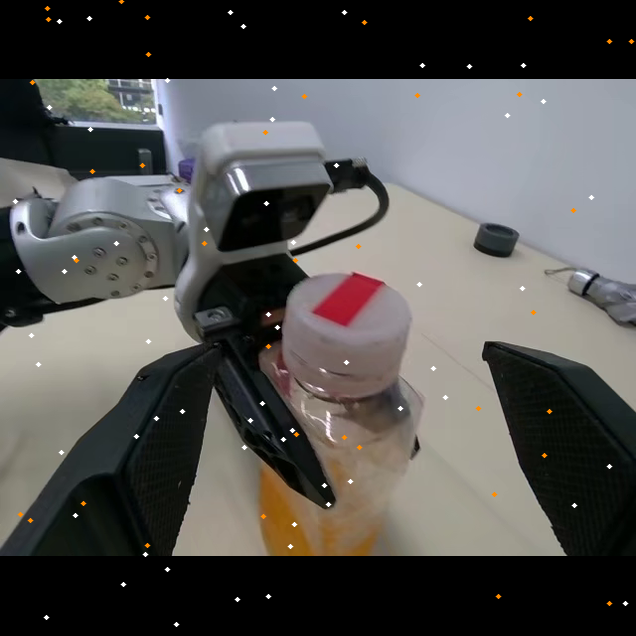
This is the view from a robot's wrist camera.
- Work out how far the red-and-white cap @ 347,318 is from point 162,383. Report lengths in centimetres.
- 5.9 cm
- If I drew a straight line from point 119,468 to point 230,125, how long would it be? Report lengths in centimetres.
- 12.6 cm
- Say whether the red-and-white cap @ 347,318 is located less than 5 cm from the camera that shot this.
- no
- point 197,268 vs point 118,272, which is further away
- point 118,272
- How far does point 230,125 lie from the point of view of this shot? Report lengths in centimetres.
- 14.2 cm
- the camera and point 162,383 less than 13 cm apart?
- yes
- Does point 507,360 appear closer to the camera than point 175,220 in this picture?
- yes
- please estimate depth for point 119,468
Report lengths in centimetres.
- 5.6 cm
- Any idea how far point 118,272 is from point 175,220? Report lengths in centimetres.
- 4.3 cm
